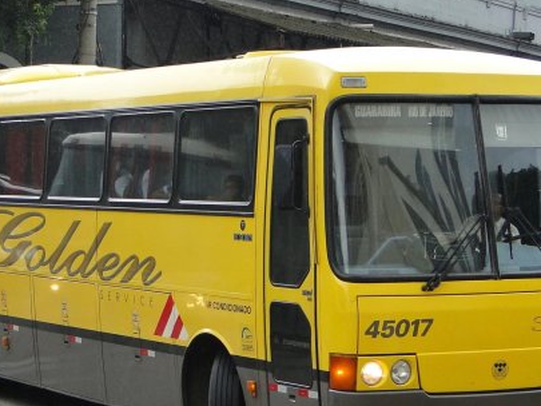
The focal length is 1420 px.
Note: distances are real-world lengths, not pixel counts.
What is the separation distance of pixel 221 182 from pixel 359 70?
59.9 inches

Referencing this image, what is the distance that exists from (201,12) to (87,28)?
4.66 metres

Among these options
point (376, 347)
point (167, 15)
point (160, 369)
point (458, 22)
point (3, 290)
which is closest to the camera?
point (376, 347)

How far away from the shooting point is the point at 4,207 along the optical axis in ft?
43.3

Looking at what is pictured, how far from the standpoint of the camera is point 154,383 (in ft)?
35.8

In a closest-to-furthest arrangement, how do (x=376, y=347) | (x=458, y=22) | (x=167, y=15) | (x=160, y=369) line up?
(x=376, y=347), (x=160, y=369), (x=167, y=15), (x=458, y=22)

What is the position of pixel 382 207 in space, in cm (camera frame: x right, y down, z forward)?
(71, 3, 907)

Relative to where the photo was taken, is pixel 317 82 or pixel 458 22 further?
pixel 458 22

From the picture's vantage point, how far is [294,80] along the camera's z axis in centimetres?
951

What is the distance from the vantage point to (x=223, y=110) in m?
10.3

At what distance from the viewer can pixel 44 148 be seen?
498 inches

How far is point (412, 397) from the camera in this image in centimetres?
883

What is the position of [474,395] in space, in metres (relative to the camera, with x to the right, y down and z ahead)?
(1.29, 1.21, 8.98)

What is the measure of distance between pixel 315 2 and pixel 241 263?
24076mm

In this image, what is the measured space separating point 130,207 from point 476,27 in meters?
33.1

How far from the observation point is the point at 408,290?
8.89 m

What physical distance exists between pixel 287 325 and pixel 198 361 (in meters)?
1.42

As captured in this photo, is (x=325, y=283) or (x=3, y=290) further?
(x=3, y=290)

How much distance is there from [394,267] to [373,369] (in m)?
0.65

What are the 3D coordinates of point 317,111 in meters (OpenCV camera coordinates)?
(0.30, -0.59, 9.22)

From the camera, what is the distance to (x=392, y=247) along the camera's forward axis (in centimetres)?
901

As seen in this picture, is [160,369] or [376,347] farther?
[160,369]

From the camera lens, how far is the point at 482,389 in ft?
29.6
